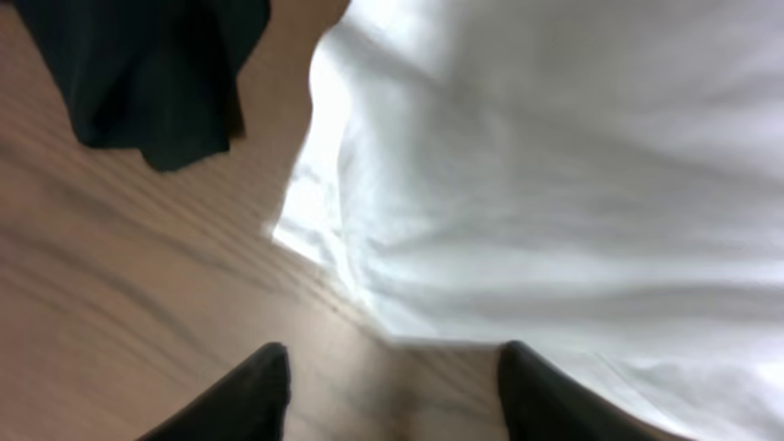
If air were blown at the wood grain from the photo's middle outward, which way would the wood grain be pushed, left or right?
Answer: left
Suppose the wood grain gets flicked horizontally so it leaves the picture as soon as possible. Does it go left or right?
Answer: left
